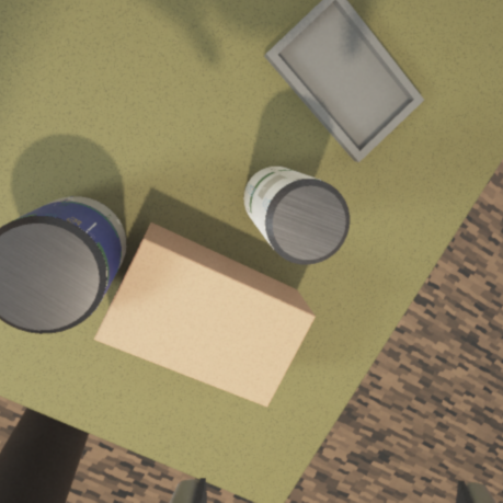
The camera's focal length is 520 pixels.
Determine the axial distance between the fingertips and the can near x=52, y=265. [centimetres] Around 18 cm.
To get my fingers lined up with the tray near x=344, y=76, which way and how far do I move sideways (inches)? Right: 1 in.
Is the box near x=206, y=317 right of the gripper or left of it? Left.
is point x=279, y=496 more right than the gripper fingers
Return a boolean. False
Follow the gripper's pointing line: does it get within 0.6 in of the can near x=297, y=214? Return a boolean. False
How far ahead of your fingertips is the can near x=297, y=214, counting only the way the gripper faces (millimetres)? Around 184 mm.
